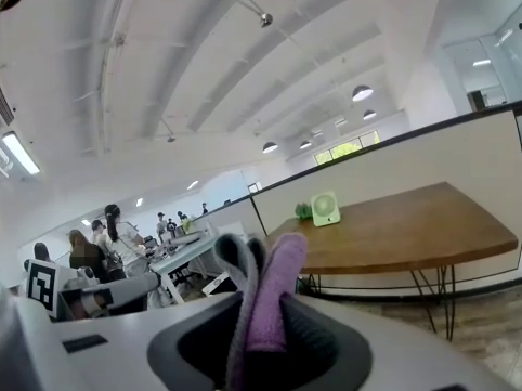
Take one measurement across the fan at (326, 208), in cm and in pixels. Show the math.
Real size ≈ 13.4 cm
Edges: (312, 211), (338, 206)
Size in the image = sqrt((338 - 312)^2 + (211 - 206)^2) = 26 px
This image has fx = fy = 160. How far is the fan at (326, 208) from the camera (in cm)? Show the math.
Distance from the camera = focal length * real size / size in the image = 160 * 13.4 / 26 = 82.5 cm
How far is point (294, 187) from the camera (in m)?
1.10
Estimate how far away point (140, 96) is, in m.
2.37
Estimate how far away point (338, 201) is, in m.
0.94
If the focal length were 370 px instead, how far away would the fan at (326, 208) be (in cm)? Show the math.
Distance from the camera = focal length * real size / size in the image = 370 * 13.4 / 26 = 190.7 cm
